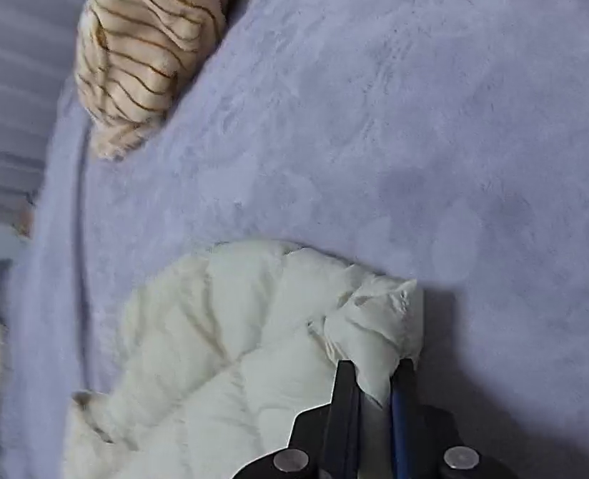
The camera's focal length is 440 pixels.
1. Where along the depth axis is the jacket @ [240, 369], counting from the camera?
The z-distance from the camera to the jacket @ [240, 369] is 0.144 m.
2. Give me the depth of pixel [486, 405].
Relative to the camera, pixel [486, 405] sits at a depth of 0.102 m.
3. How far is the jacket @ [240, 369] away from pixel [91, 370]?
From the jacket @ [240, 369] to pixel [91, 370] it is 0.339 m.
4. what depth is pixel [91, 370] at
From the viewpoint of this photo, pixel [91, 370] is 0.406 m away.
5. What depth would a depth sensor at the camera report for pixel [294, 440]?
The estimated depth of pixel [294, 440] from the camera is 0.088 m.
